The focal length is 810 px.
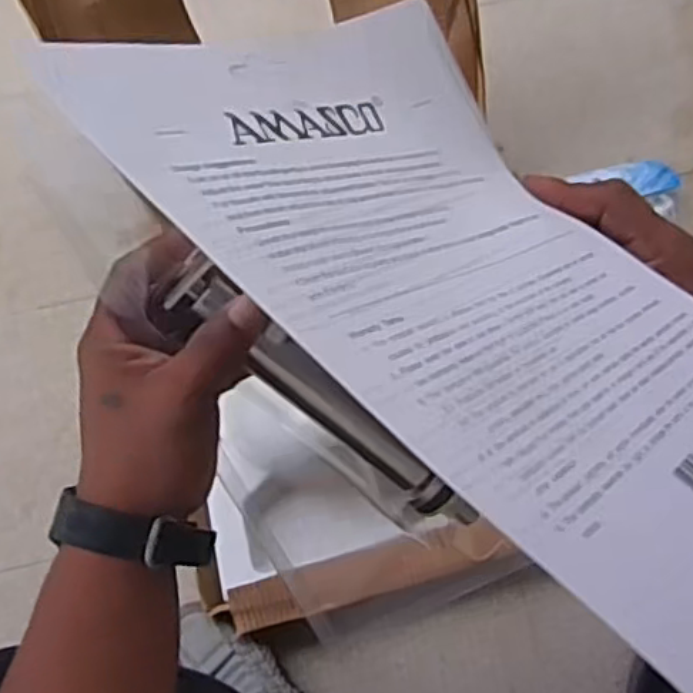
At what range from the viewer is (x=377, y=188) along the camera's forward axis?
33.8 cm

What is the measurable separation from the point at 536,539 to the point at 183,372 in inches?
8.77

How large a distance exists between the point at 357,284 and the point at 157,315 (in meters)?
0.168

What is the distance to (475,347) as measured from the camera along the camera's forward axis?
0.274 m

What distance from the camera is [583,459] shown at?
24.7cm

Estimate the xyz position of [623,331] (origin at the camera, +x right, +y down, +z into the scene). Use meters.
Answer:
(0.112, -0.006, 0.317)

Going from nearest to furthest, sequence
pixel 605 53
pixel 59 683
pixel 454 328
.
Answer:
pixel 454 328 < pixel 59 683 < pixel 605 53

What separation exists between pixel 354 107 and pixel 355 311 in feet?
0.484

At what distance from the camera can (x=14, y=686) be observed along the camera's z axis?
1.222 feet

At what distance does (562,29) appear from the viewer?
3.586 ft

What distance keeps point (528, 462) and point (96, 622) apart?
239 mm

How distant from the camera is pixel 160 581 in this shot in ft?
1.347

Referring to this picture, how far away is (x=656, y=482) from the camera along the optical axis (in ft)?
0.819

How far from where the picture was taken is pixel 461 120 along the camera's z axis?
40.5cm

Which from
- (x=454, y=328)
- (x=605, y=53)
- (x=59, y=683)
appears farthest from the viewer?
(x=605, y=53)

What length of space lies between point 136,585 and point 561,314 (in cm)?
24.0

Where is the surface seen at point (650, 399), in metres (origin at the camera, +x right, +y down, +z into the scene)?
(0.111, 0.020, 0.284)

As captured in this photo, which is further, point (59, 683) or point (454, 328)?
point (59, 683)

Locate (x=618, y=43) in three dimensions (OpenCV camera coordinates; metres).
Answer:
(0.363, -0.397, 1.080)

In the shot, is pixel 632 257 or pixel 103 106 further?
pixel 632 257

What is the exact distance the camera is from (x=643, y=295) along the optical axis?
34.6 cm

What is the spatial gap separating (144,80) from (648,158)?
854mm
